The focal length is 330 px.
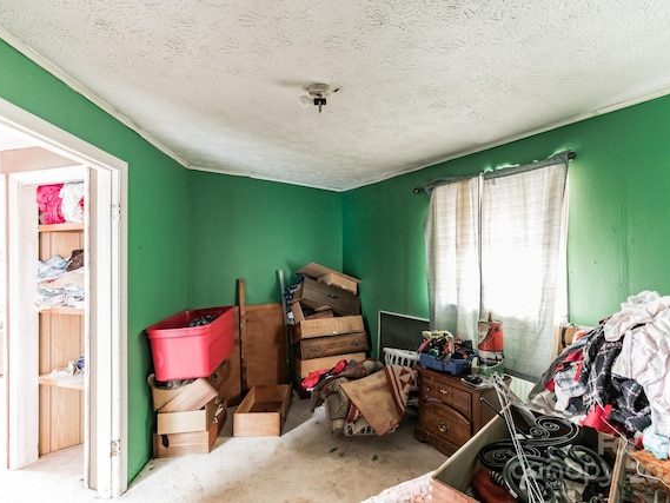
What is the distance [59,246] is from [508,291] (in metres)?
3.51

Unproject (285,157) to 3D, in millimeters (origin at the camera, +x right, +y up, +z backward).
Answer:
(-442, 850, -2957)

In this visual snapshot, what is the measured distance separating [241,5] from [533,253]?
2.24 metres

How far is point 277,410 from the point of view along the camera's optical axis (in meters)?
3.12

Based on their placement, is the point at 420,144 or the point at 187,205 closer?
the point at 420,144

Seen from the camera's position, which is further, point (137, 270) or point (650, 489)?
point (137, 270)

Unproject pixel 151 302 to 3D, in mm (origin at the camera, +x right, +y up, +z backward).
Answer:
(-1351, -373, -2442)

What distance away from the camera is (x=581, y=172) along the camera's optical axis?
6.81 ft

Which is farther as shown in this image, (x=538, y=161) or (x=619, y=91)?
(x=538, y=161)

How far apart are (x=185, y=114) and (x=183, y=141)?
1.78 ft

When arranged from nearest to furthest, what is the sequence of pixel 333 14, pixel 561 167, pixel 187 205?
pixel 333 14
pixel 561 167
pixel 187 205

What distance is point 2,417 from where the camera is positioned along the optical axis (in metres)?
2.38

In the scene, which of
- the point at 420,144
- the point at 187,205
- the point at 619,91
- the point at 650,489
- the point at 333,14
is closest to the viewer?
the point at 650,489

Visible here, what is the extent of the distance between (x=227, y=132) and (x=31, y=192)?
158cm

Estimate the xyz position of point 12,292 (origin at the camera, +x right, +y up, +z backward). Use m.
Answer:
(-2.29, -0.29, -2.38)

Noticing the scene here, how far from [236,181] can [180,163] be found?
1.99 ft

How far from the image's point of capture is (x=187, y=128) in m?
2.30

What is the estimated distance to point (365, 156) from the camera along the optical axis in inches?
116

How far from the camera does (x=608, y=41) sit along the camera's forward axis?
134 centimetres

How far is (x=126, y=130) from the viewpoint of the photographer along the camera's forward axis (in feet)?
7.10

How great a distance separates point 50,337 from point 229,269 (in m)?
1.48

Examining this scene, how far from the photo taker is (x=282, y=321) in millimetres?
3715

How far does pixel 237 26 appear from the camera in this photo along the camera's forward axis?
126 cm
